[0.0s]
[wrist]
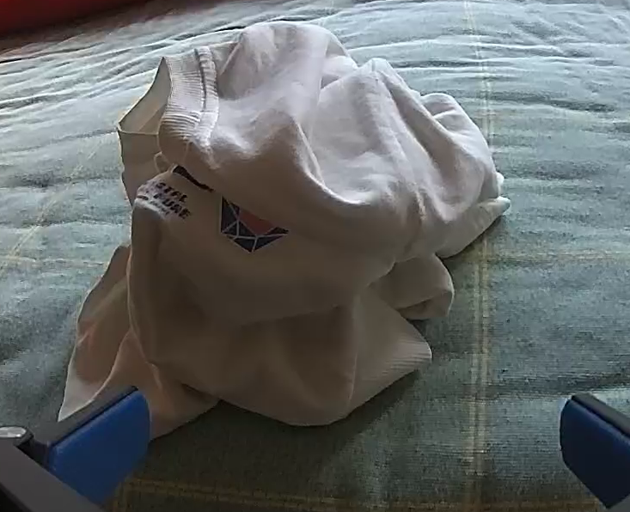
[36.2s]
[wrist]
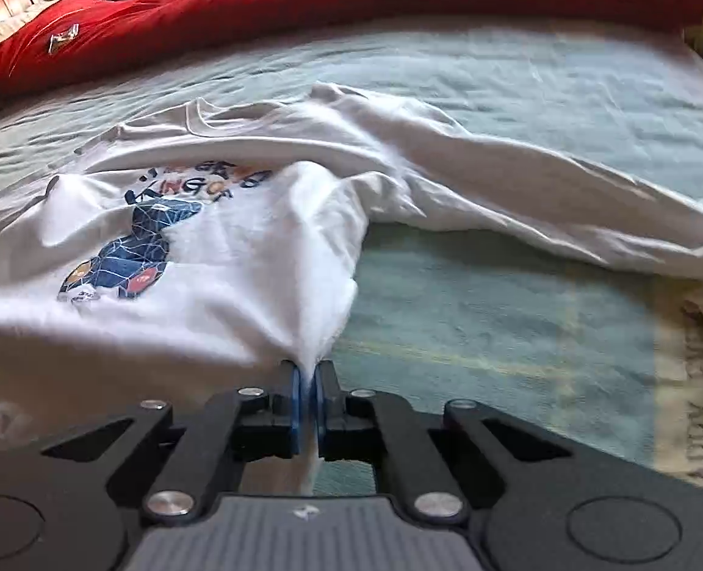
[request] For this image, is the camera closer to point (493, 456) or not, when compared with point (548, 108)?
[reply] Yes.
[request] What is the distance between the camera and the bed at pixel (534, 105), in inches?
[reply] 16.5 inches.
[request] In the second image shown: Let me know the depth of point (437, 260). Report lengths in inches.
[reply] 11.4 inches.
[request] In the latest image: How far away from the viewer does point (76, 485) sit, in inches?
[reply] 2.1 inches.
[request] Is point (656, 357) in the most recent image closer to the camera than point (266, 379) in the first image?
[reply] Yes.
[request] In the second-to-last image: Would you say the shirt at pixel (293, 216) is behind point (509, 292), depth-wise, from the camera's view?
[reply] No.
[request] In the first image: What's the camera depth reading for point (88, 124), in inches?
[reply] 23.3 inches.
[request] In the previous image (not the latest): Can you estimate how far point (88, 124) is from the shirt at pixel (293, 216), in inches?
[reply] 16.1 inches.
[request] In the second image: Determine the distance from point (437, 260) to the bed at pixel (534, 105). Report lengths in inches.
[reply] 9.9 inches.
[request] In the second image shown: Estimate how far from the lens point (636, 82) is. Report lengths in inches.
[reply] 17.5 inches.
